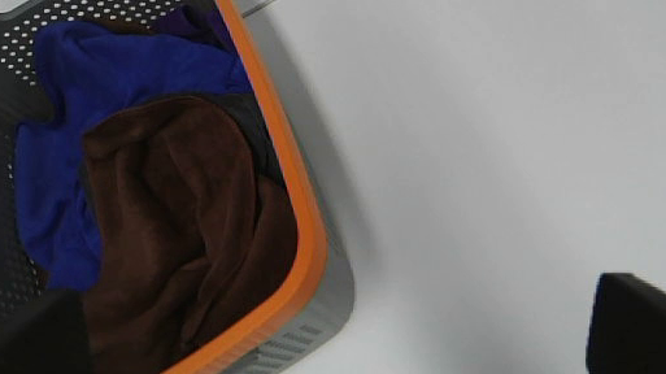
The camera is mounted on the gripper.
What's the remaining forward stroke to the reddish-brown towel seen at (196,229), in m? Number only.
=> 0.357
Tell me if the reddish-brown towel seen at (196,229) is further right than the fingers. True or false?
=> false
